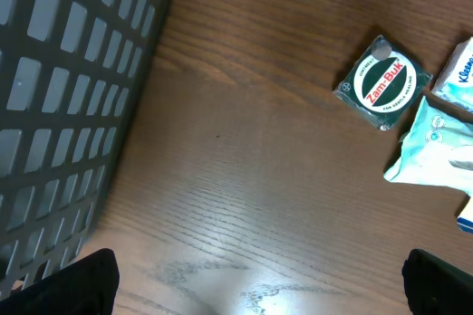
the pale teal wipes pouch @ x=461, y=157 L/R of the jaws: right
forward distance from fingertips along the gripper's axis to the pale teal wipes pouch @ x=461, y=157 (m): 0.16
